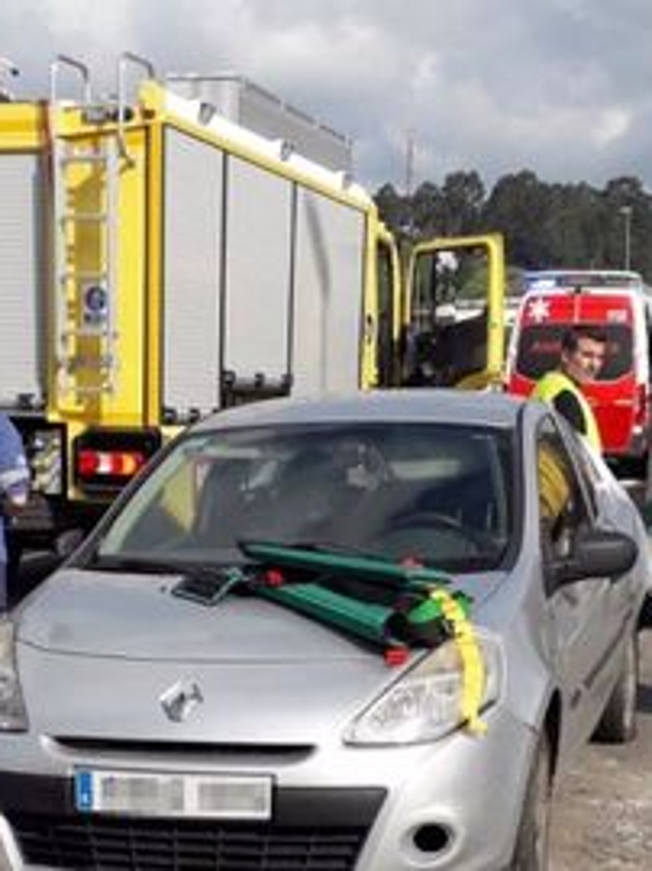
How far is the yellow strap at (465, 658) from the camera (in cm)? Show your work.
Endpoints: (447, 586), (482, 732)
Actual size ≈ 38.6 cm
Apparent size = √((482 − 447)² + (732 − 586)²) = 150 px
Focal length ≈ 1580 px
Distance = focal length × actual size ÷ apparent size = 1580 × 38.6 ÷ 150 = 406.6 cm
